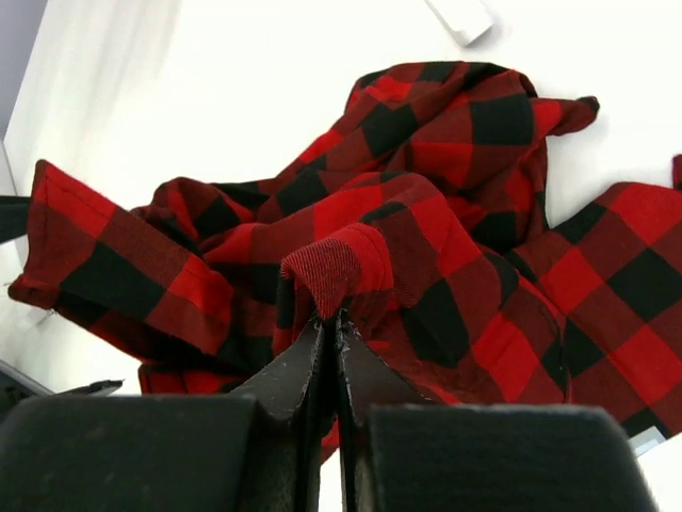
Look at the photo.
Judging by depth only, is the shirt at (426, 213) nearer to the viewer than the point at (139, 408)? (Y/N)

N

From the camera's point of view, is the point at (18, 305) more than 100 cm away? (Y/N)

N

